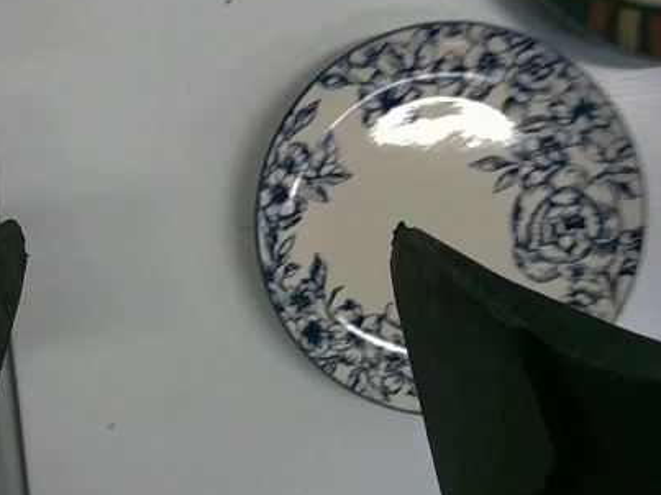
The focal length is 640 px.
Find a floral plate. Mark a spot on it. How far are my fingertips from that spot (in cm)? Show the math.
Where the fingertips would meet: pixel (206, 241), depth ≈ 14.9 cm
Floral plate: pixel (464, 131), depth ≈ 36.5 cm
Ahead = object depth − fingertip depth = 36.5 − 14.9 = 21.6 cm
Right of the fingertips ≈ 13.7 cm
Down from the fingertips ≈ -3.5 cm
Distance = √(ahead² + right² + down²) = √(21.6² + 13.7² + (-3.5)²) = 25.8 cm
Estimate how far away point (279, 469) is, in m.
0.375
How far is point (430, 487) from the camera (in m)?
0.379
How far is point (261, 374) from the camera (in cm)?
37.2
